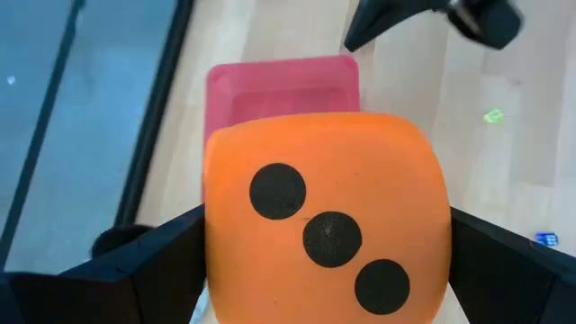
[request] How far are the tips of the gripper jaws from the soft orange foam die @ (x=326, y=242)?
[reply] That's about 24 mm.
